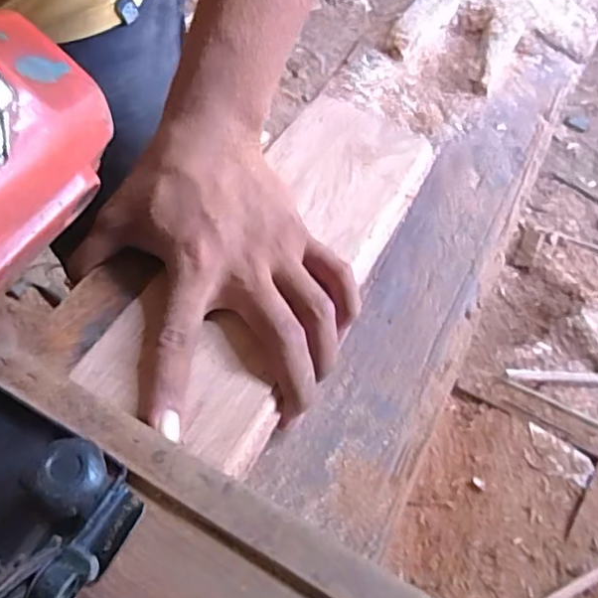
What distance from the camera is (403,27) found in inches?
22.48

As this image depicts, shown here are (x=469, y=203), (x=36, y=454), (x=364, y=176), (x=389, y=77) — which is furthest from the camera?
(x=389, y=77)

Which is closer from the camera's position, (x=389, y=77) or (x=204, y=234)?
(x=204, y=234)

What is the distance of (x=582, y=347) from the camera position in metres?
1.069

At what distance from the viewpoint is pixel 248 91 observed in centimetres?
33.5

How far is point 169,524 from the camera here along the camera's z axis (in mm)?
247

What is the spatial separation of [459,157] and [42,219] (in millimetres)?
364

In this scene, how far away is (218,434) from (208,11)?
22.2 cm

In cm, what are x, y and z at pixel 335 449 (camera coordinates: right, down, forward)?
(2.0, 8.4, 32.9)

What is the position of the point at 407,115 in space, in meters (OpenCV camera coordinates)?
(0.092, -0.157, 0.528)

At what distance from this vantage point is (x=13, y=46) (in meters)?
0.227

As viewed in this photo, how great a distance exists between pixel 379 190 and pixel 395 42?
0.754ft

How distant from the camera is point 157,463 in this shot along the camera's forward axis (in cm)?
25.6

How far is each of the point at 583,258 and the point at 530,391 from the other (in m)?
0.523

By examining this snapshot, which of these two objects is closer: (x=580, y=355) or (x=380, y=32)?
(x=380, y=32)

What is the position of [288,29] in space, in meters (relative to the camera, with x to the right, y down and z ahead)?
(-0.007, -0.148, 0.334)

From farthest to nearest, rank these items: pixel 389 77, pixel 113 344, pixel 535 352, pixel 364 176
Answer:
pixel 535 352
pixel 389 77
pixel 364 176
pixel 113 344

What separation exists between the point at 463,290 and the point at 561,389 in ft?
2.057

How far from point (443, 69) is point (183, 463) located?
46.6 centimetres

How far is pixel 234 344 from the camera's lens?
0.317 m

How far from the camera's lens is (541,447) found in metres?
0.859

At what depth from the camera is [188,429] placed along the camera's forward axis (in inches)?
11.16

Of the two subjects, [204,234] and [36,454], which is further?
[204,234]
